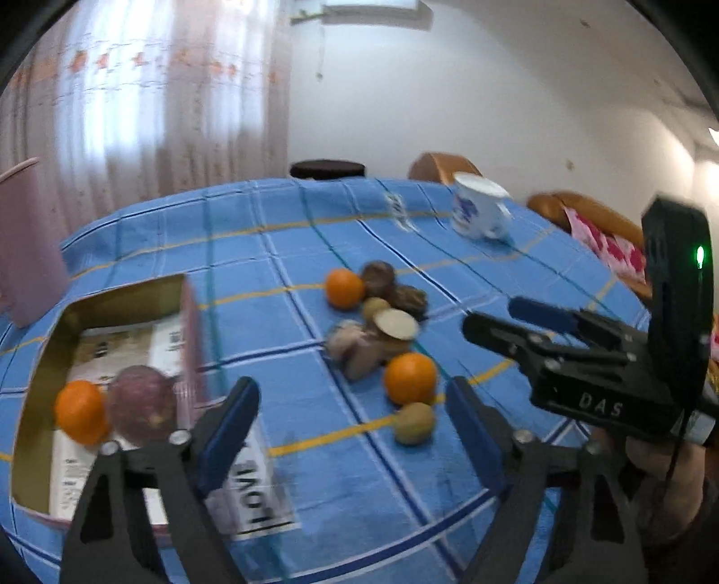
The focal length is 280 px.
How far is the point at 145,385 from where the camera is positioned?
0.115m

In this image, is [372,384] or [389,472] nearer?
[389,472]

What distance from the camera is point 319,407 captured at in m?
0.170

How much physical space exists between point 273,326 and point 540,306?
216mm

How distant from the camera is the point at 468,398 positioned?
0.290 feet

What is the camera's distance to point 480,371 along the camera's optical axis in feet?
0.661

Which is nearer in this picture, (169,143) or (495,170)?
(169,143)

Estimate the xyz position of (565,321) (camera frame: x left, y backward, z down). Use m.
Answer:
(-0.155, -0.155, 0.010)

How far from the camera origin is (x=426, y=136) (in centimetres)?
206.6

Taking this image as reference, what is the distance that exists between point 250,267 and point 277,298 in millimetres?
74

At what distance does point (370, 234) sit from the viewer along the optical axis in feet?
1.305

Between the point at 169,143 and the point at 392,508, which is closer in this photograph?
the point at 392,508

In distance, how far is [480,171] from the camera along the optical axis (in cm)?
216.4

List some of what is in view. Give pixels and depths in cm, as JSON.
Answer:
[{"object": "small green-brown fruit", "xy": [414, 423], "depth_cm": 14.5}, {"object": "pink tin box", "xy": [191, 324], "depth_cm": 17.1}, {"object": "purple passion fruit", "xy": [140, 411], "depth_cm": 10.6}]

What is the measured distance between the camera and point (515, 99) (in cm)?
164.4

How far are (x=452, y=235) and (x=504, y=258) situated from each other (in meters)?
0.102

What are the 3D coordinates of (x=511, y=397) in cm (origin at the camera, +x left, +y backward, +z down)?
(-12.4, -17.9, 7.0)

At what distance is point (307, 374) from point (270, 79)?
240.6cm
